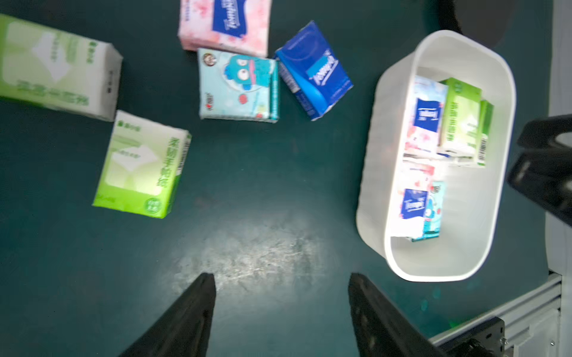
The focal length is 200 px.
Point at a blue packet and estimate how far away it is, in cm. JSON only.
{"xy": [312, 73], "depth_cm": 19.8}
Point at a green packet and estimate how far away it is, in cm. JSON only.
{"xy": [147, 149], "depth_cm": 16.1}
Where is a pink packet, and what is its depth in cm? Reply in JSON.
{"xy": [227, 25], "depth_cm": 17.1}
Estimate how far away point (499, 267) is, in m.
0.352
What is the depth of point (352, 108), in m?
0.243
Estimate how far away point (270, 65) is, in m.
0.187
